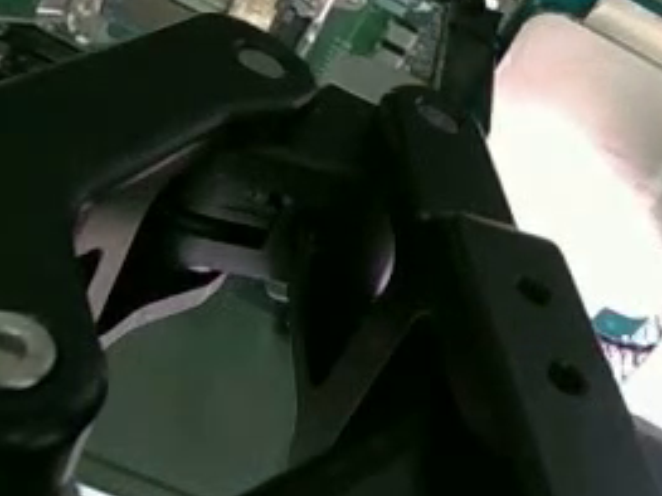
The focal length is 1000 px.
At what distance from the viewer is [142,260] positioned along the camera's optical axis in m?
0.108

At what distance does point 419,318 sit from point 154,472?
0.825 feet

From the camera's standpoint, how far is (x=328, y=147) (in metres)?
0.111

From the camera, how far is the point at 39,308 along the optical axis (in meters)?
0.076

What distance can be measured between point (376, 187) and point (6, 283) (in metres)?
0.043

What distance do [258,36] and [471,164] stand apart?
0.030 m

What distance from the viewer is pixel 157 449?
13.10 inches

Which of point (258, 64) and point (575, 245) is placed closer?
point (258, 64)

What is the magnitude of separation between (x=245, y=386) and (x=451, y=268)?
0.289 m

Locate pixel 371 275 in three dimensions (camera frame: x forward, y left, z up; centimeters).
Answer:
(10.8, -0.5, -0.3)

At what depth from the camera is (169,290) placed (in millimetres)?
109

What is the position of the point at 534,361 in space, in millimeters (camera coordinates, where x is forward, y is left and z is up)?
(79, -16, -9)

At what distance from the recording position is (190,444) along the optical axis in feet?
1.113

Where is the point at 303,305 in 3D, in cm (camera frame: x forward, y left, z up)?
(11.3, 0.3, -0.6)

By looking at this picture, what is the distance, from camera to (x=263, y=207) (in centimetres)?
10.9

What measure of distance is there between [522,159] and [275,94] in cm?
4.6

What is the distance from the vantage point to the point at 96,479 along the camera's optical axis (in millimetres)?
313

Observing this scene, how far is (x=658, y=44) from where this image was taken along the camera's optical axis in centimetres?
14.0
